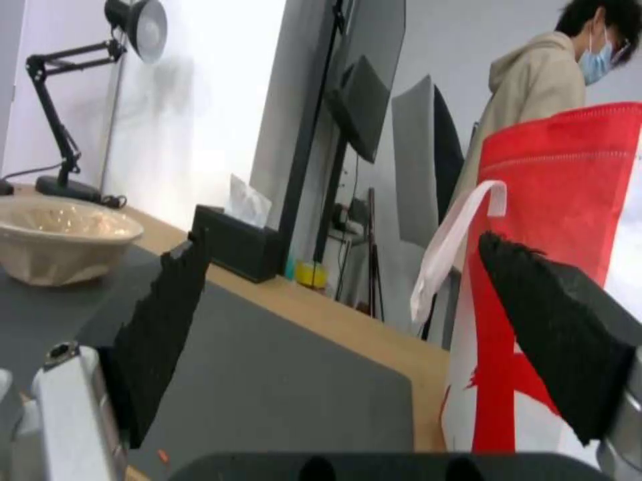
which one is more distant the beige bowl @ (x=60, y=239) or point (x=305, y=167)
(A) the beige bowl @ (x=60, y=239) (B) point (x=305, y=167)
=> B
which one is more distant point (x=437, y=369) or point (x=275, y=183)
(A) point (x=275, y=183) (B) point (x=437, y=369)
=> A
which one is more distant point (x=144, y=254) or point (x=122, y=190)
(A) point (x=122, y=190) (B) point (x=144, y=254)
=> A
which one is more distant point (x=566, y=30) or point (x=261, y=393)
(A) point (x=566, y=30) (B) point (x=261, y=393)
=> A
